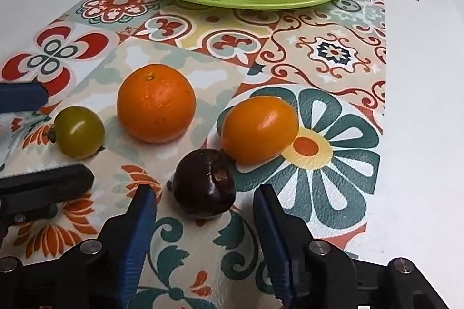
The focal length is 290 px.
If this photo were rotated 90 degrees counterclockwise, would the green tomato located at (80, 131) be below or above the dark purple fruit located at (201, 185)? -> below
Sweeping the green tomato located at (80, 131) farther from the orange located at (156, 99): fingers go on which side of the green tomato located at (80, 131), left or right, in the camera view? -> right
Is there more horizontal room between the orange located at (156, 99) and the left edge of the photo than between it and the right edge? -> no
